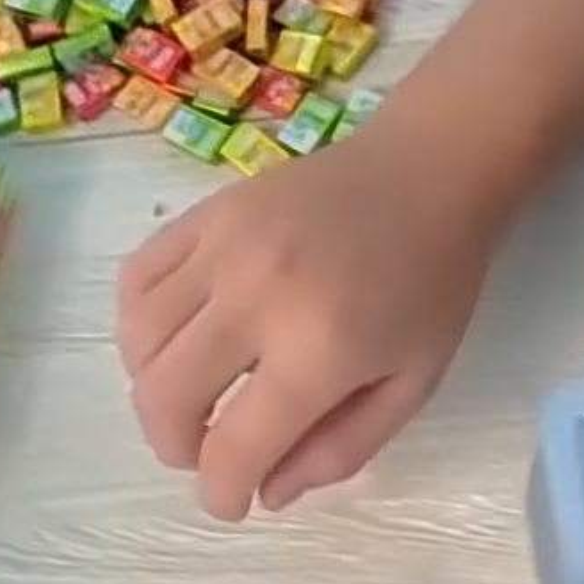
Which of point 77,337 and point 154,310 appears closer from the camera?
point 154,310

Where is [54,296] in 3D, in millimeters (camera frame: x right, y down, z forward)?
(-95, 2, 434)

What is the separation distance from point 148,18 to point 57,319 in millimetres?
133

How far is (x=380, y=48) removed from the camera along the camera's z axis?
438mm

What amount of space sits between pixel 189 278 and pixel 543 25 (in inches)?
6.13

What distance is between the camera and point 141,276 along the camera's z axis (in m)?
0.322

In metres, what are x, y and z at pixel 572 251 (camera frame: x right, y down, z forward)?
(0.107, -0.015, 0.389)

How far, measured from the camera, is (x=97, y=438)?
0.406 m

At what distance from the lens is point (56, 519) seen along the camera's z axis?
401 millimetres

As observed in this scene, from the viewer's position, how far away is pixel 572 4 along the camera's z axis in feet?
1.187

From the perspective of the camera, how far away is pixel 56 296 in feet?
1.424

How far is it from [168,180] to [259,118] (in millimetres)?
46

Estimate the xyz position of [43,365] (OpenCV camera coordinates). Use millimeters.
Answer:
(-96, 29, 423)

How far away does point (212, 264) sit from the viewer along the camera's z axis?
1.012 feet

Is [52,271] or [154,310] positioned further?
[52,271]

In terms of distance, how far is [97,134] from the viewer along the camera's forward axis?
0.452 metres

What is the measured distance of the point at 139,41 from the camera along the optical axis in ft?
1.469

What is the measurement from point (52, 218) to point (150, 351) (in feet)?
0.503

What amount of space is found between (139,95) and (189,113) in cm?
2.6
